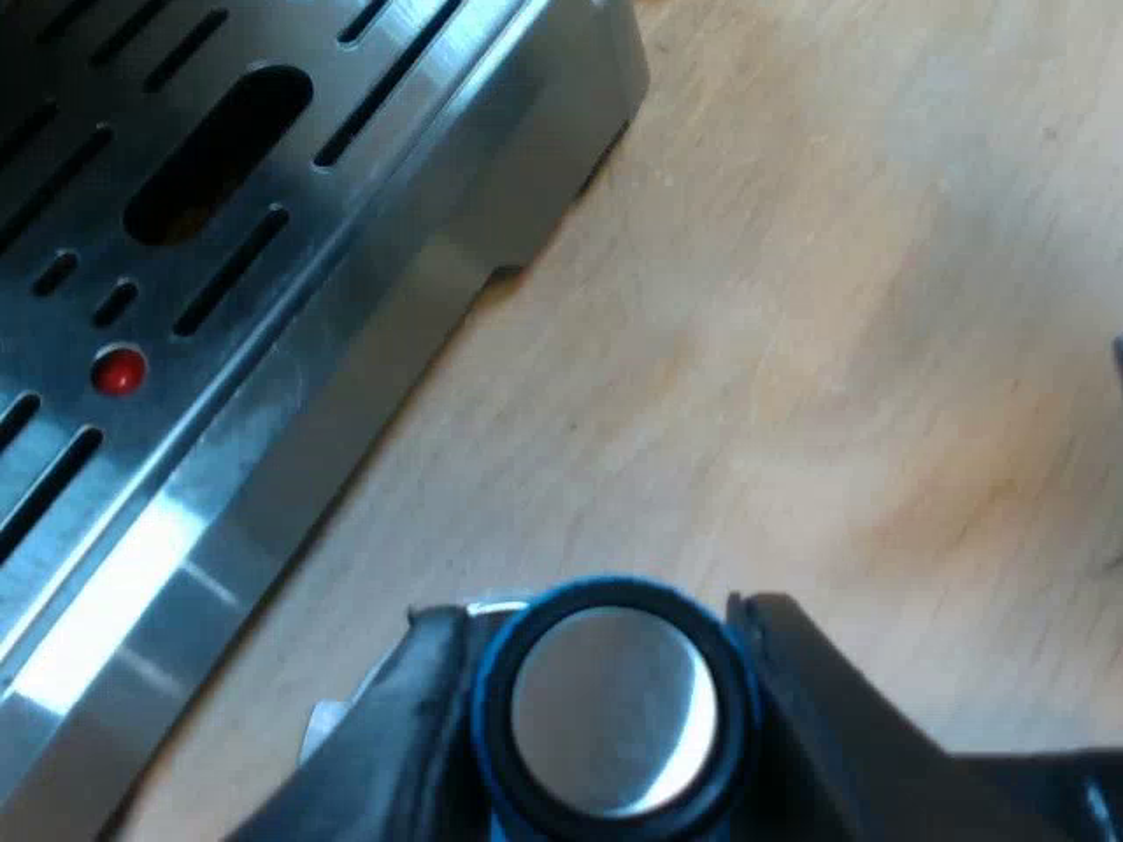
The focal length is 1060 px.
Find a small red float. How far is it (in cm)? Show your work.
Pixel: (118, 372)
Opposite edges: (93, 371), (144, 371)
Apparent size = 144 - 93 = 51 px
Real size ≈ 1.0 cm
Depth = focal length * real size / apparent size = 1060 * 1.0 / 51 = 20.8 cm
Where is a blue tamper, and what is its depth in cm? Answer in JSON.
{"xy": [615, 693], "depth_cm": 9.0}
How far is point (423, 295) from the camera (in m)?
0.24
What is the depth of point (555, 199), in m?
0.27
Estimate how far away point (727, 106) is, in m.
0.32
